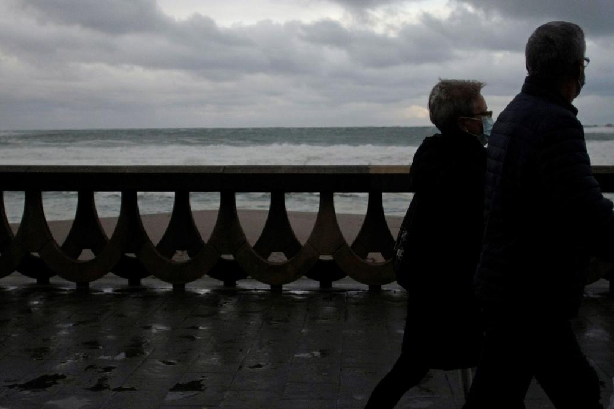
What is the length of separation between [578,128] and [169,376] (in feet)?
9.44

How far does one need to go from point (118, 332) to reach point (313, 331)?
1.39 m

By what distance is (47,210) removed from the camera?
52.8 ft

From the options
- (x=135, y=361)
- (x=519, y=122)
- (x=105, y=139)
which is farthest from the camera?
(x=105, y=139)

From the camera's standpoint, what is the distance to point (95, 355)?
4.89 metres

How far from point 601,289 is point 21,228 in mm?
5325

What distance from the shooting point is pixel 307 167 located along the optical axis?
277 inches

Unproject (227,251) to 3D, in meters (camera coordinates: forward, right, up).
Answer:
(6.95, -0.72, -0.43)

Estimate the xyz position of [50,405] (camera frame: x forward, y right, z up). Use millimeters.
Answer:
(3973, -1326, -1037)

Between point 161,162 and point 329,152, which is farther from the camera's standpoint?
point 329,152

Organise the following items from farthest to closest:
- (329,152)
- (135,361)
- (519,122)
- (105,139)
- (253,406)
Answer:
(105,139)
(329,152)
(135,361)
(253,406)
(519,122)

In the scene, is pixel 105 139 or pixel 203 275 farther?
pixel 105 139

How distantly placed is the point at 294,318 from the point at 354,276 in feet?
3.64

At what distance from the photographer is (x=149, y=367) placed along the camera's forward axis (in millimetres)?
4641

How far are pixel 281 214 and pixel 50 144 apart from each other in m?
42.2

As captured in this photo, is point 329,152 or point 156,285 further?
point 329,152

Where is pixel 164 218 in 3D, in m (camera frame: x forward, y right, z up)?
(13.81, -2.58, -0.24)

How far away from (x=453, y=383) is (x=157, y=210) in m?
12.2

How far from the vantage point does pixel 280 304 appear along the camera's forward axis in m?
6.36

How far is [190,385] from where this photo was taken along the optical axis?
4315 mm

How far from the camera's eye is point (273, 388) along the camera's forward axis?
14.0ft

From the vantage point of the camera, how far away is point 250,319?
5.86 meters

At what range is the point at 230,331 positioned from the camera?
551cm
